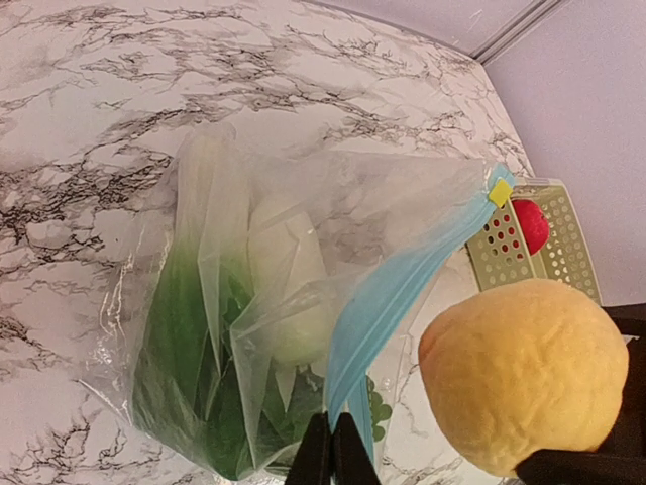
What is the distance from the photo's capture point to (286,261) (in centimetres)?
27.3

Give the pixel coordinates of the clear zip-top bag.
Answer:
(263, 304)

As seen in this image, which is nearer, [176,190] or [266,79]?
[176,190]

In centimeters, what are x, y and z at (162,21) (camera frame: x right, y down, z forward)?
(-18.8, -25.5, 29.3)

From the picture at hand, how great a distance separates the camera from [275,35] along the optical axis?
35.9cm

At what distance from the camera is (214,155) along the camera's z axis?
0.905 feet

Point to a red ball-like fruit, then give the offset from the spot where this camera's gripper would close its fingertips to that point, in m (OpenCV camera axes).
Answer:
(530,225), offset (0.249, -0.083, 0.280)

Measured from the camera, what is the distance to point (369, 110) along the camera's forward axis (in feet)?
1.272

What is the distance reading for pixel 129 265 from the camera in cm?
22.2

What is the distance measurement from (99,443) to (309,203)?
0.857 ft

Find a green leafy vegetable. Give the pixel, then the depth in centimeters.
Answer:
[183,345], 21.0 centimeters

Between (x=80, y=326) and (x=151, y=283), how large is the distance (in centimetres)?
6.4

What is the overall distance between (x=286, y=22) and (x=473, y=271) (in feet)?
1.300

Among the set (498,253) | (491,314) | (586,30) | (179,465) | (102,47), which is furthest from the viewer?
(586,30)

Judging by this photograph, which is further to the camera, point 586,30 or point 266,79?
point 586,30

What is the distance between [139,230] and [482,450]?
25.3cm

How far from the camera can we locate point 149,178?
24.7 centimetres

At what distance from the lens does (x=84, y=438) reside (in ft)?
0.555

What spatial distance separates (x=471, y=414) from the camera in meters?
0.089

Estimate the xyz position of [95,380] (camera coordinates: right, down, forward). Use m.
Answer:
(-0.162, 0.091, 0.186)
